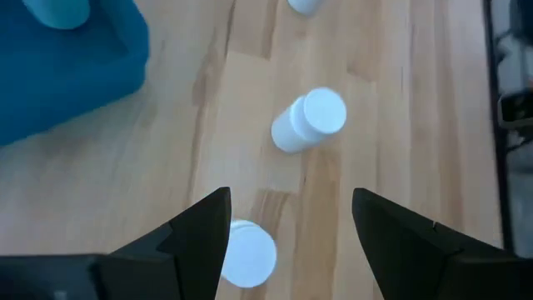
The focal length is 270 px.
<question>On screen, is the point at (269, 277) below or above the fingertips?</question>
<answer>Below.</answer>
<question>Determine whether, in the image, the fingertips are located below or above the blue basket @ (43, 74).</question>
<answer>Below.</answer>
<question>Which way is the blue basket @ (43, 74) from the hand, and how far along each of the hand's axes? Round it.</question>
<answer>Left 18 cm, then up 4 cm, then forward 12 cm.</answer>
